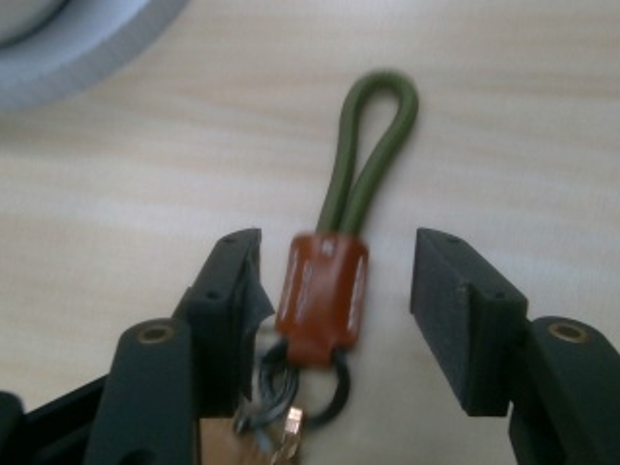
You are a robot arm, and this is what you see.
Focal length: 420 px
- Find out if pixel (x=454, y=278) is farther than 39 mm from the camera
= Yes
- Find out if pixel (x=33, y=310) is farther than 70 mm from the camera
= Yes
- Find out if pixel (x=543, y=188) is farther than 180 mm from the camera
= No
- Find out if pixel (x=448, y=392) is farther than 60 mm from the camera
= Yes
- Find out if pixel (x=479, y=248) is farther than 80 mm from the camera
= Yes
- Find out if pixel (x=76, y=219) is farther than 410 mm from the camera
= No
